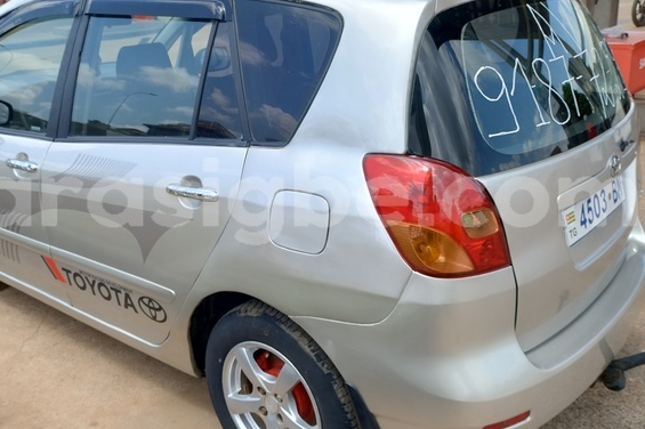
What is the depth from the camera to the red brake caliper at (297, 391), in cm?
206.2
